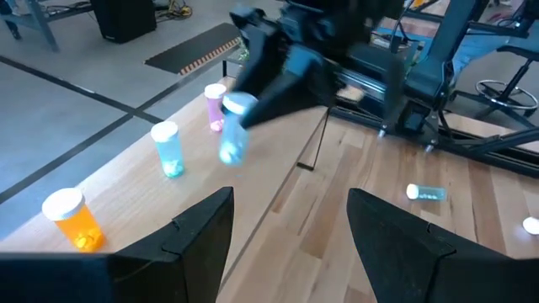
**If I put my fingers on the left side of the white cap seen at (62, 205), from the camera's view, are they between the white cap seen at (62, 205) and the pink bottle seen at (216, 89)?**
no

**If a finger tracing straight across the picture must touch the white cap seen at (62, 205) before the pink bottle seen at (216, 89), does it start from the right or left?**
left

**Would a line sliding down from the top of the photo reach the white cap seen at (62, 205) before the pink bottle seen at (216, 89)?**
no

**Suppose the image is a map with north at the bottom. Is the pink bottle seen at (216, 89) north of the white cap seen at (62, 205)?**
no

